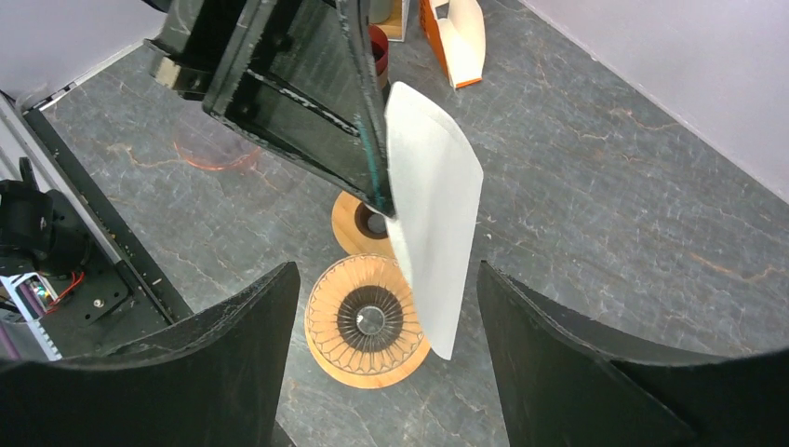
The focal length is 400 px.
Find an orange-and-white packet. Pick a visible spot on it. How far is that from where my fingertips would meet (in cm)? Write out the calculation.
Where the fingertips would meet: at (387, 272), depth ≈ 14.9 cm
Orange-and-white packet: at (461, 37), depth ≈ 61.8 cm
Forward = object depth - fingertip depth = 61.8 - 14.9 = 46.9 cm
Right of the fingertips ≈ 10.7 cm
Down from the fingertips ≈ -30.6 cm
Distance = √(forward² + right² + down²) = √(46.9² + 10.7² + (-30.6)²) = 57.0 cm
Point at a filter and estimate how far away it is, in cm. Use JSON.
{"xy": [433, 213], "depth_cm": 17.9}
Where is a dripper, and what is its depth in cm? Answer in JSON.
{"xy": [369, 319], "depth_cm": 37.8}
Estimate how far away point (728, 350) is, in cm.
50.2
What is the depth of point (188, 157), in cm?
57.8
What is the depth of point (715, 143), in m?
0.594
